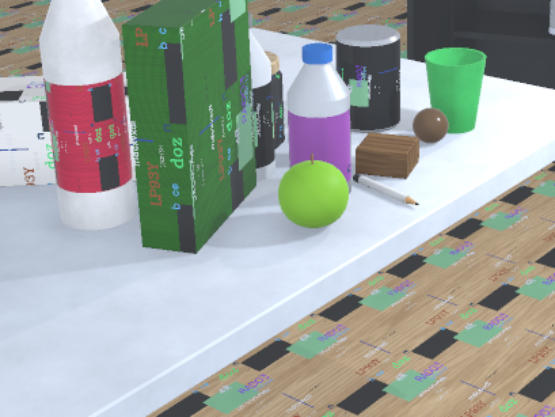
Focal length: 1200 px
Prompt: Please report the distance between the lens and the pen at pixel column 383, row 189. Report lengths in feet.
Response: 4.0ft.

Prompt: depth of the box at pixel column 190, row 112
Report lengths in feet.
Response: 3.5ft.

Prompt: Compute the depth of the can at pixel column 371, row 75 in camera coordinates. Report lengths in feet.
Response: 4.4ft.

Prompt: What's the z-distance of the point at column 262, row 109 from the camera (feet)?
Response: 4.1ft.

Prompt: The point at column 451, row 105 and the point at column 105, row 218: which is further from the camera?
Response: The point at column 451, row 105.

Prompt: Straight-line distance, the can at pixel column 371, row 75 to the box at pixel column 190, row 112 (feet)?
Response: 1.1ft.

Prompt: At what distance from the camera does the cup at pixel column 456, row 84 appear (feet)?
Response: 4.4ft.

